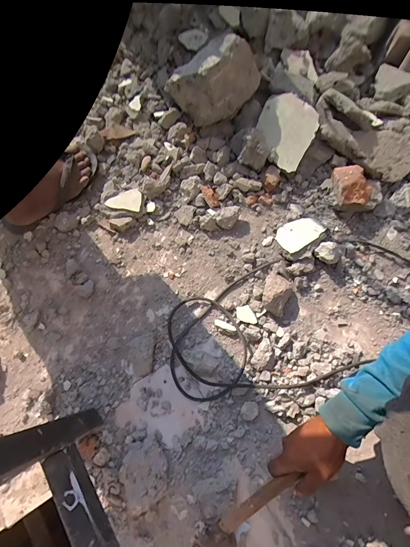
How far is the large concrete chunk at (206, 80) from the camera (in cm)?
66.2
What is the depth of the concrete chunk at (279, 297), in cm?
59.1
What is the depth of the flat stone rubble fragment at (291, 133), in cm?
66.0
